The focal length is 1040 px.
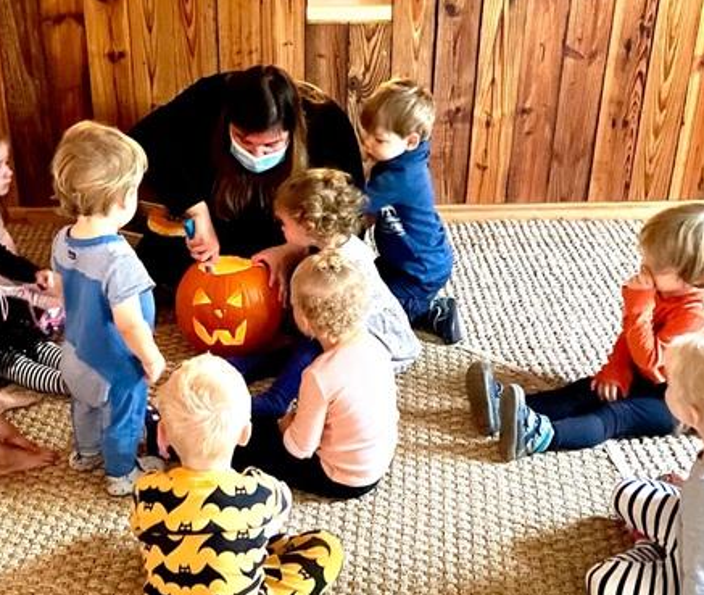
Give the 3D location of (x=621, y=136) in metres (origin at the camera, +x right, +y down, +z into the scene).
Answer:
(0.74, -0.44, 2.93)

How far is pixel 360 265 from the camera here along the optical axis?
1813 mm

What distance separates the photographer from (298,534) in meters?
1.78

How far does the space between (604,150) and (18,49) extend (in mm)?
1600

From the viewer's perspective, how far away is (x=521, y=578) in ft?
5.76

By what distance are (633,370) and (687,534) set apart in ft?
2.16

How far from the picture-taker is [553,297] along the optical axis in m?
2.61

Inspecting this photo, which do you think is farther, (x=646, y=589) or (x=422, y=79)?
(x=422, y=79)

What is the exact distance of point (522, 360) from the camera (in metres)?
2.35

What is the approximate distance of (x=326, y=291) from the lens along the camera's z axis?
1.74 meters

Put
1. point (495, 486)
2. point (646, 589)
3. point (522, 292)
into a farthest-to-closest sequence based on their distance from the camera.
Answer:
point (522, 292)
point (495, 486)
point (646, 589)

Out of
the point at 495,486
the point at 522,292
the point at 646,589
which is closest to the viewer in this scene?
the point at 646,589

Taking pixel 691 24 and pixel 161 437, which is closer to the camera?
pixel 161 437

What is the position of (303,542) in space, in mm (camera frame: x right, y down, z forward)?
(-81, 409, 1729)

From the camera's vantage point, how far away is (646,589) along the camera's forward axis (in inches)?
64.8

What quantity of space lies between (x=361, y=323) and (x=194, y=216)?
72 centimetres

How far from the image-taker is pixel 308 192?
2.06m

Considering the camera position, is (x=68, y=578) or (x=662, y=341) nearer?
(x=68, y=578)

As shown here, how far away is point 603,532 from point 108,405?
91 cm

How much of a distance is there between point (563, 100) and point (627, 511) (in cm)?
139

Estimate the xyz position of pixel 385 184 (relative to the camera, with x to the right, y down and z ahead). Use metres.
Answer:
(0.07, -0.25, 2.31)

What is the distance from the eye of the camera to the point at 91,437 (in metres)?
1.95

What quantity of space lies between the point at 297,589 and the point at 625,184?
5.86 ft
